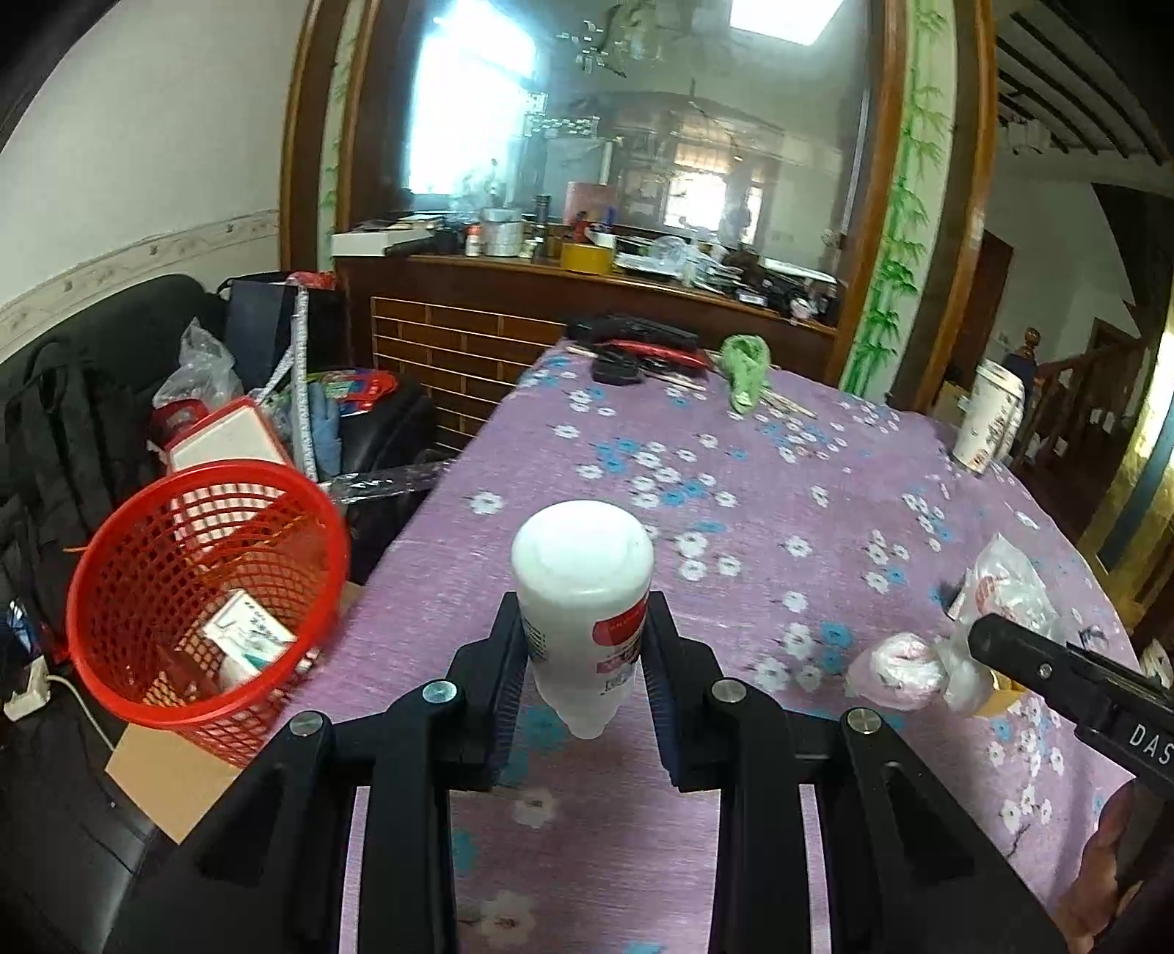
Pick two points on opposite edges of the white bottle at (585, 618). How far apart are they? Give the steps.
True size ≈ 2.6 cm
Opposite edges: (526, 630), (646, 607)
Apparent size = sqrt((646 - 526)^2 + (630 - 607)^2) = 122 px
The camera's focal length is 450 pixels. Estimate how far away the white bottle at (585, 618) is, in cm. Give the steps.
Distance from the camera = focal length * true size / apparent size = 450 * 2.6 / 122 = 9.6 cm
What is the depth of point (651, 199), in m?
0.866
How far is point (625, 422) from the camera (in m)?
0.475
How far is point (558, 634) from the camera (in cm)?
8.9
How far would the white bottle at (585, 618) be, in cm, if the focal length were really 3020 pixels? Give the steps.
Distance from the camera = focal length * true size / apparent size = 3020 * 2.6 / 122 = 64.4 cm
